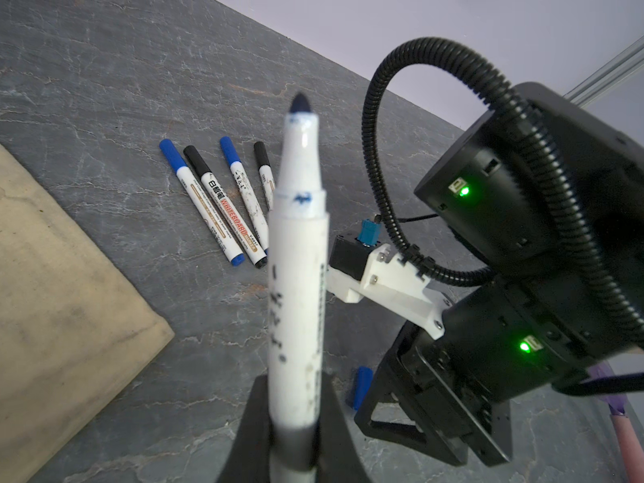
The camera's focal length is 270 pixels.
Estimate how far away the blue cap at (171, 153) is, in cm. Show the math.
Real size: about 3.3 cm
Opposite edges: (162, 139), (180, 167)
Size in the image = sqrt((180 - 162)^2 + (167 - 139)^2) = 33 px
Distance = focal length * real size / size in the image = 270 * 3.3 / 33 = 27.0 cm
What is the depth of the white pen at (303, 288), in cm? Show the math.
Real size: about 1.2 cm
Opposite edges: (268, 288), (325, 288)
Size in the image = 325 - 268 = 57 px
Distance = focal length * real size / size in the image = 270 * 1.2 / 57 = 5.7 cm
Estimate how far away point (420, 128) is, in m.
0.57
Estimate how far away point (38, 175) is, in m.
0.21
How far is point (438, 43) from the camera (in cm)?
11.2
